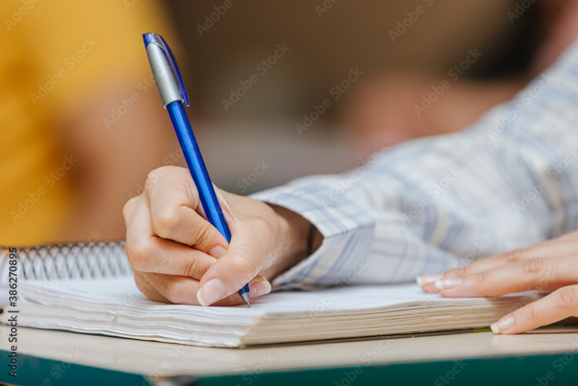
Prompt: please estimate depth for the blue ballpoint pen located at (x=184, y=131)
Measure in cm. Tell me briefly.
Response: About 33.9 centimetres.

Prompt: Could you work out the distance between the pen clip located at (x=170, y=57) and the blue ballpoint pen located at (x=184, y=131) (cm)? Answer in a sentence.
Response: The distance is about 4.1 centimetres.

Prompt: How much farther off is the shirt cuff located at (x=333, y=228) than the blue pen barrel located at (x=199, y=170) (cm)? Tell me briefly.
Response: 7.0 centimetres.

Prompt: Please verify whether the lens is less than 80 centimetres from pixel (x=493, y=295). Answer yes or no.
Response: Yes.

